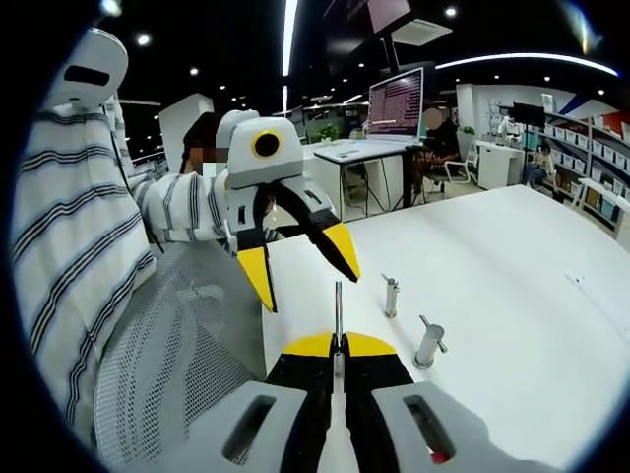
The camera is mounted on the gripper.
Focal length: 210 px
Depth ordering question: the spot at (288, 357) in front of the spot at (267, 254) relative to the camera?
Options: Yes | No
Yes
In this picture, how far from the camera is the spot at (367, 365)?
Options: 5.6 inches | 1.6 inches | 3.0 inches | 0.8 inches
3.0 inches
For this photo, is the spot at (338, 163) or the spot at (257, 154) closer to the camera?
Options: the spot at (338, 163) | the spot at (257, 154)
the spot at (257, 154)
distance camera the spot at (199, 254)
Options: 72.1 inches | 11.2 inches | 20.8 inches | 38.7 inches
11.2 inches
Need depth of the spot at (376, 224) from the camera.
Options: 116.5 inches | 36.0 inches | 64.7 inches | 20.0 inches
20.0 inches
